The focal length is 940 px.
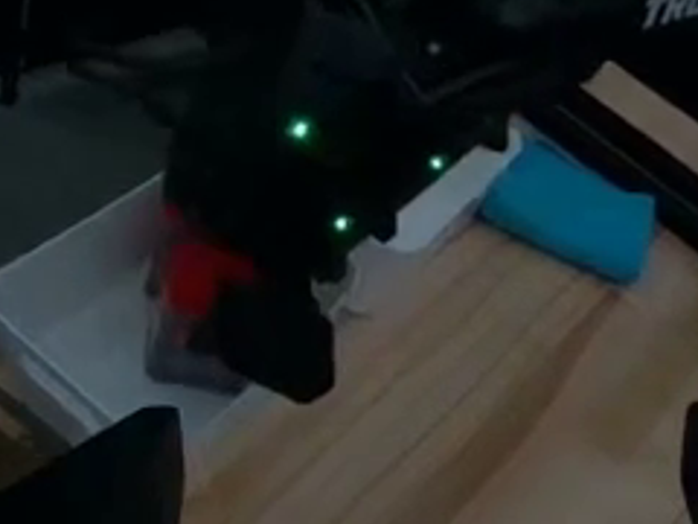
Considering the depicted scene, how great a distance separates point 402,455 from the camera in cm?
61.1

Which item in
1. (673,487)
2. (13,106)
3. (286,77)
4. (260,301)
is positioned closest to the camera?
(286,77)

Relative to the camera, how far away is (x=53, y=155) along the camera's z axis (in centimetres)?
180.0

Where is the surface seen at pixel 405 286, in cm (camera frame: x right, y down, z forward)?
(4.1, 1.8, 69.4)

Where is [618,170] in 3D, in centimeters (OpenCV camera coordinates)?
(24.9, -8.5, 87.3)

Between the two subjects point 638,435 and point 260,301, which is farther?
point 638,435

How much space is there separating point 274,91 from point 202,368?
0.23 meters

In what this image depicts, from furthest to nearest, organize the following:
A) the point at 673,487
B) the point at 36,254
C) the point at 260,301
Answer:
the point at 673,487 → the point at 36,254 → the point at 260,301

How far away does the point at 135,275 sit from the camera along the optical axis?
2.054 feet

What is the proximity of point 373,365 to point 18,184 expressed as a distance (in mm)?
1263

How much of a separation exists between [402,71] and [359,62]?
0.02m

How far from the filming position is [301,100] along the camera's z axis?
0.38 metres

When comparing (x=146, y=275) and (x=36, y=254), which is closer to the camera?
(x=36, y=254)

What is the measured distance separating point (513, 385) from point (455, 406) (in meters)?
0.06

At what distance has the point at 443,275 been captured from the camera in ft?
2.40

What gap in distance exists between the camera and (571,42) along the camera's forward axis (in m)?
0.41

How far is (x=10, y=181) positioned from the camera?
1.73 meters

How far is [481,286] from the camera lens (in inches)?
29.04

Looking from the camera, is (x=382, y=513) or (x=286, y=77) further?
(x=382, y=513)

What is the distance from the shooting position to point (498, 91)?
0.40 metres

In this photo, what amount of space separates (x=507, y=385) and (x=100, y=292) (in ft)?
0.96

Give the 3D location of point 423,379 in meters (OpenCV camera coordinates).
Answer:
(0.052, 0.082, 0.657)

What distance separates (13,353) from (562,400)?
387 millimetres
